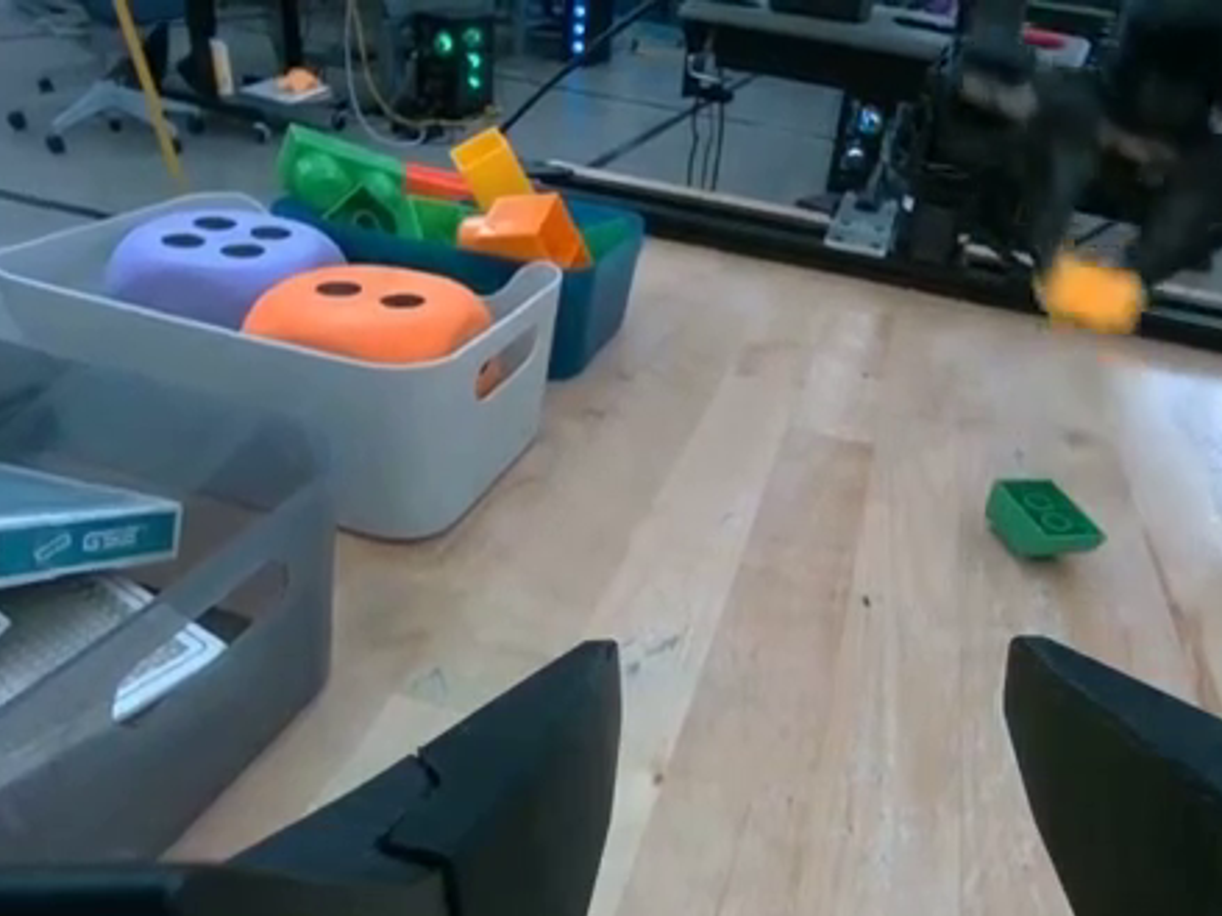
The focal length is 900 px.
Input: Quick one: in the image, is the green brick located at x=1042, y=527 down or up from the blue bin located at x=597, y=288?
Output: Down.
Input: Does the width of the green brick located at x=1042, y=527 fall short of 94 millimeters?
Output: Yes.
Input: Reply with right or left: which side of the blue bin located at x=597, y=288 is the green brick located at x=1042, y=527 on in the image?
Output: Right.
